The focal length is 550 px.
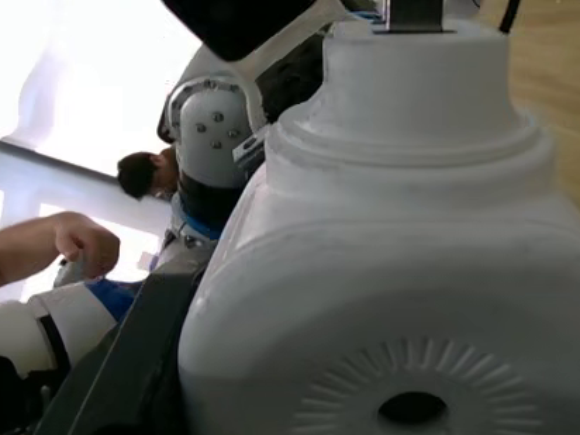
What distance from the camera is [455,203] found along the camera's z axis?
60mm

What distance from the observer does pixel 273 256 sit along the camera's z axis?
0.061m

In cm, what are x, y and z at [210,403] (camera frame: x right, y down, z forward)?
(-0.9, 2.2, 6.6)

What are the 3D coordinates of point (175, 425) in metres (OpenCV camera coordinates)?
(-0.013, 0.024, 0.067)

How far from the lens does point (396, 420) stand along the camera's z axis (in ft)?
0.228

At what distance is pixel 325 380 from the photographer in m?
0.064

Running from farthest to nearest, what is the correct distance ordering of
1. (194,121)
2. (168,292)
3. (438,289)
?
(194,121), (168,292), (438,289)

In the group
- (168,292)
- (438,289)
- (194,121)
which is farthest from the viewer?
(194,121)

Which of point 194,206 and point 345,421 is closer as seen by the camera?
point 345,421

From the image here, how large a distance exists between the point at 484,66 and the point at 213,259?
0.134ft

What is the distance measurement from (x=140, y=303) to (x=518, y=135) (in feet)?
0.178

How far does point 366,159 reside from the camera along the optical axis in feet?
0.206

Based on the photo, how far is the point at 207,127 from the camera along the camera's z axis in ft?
0.886

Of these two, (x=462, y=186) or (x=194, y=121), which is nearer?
(x=462, y=186)

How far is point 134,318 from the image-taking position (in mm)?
75

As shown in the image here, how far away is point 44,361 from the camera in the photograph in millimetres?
295

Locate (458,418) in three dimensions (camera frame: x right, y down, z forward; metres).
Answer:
(0.021, 0.025, 0.066)

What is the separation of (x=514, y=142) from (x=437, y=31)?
0.016 metres

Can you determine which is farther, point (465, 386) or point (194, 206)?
point (194, 206)

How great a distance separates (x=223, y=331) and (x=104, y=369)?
16 millimetres

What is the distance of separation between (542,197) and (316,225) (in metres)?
0.028

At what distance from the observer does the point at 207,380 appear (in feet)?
0.211
